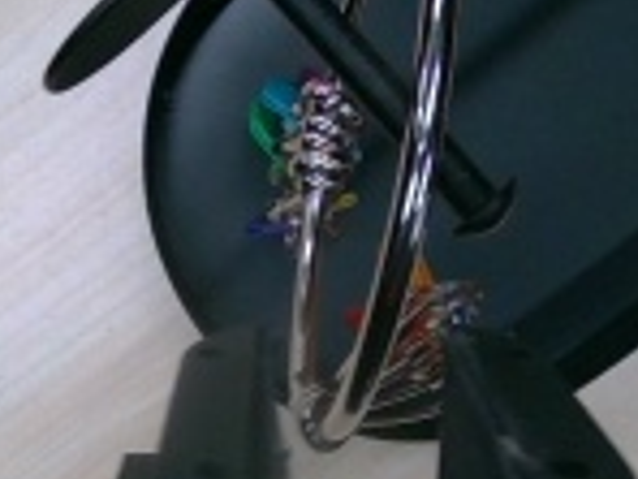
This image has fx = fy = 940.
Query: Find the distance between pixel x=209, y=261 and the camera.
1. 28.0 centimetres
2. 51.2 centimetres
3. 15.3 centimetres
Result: 1.
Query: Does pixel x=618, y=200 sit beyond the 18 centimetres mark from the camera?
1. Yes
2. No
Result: 1.
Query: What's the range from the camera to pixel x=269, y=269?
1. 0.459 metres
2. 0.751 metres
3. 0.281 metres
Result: 3.
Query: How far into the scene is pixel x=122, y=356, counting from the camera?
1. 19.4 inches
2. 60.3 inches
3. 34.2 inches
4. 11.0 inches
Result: 4.
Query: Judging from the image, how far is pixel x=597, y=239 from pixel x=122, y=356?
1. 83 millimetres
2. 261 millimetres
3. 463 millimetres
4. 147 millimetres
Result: 4.
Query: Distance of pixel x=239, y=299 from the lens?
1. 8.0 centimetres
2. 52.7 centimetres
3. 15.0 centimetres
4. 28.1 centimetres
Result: 4.
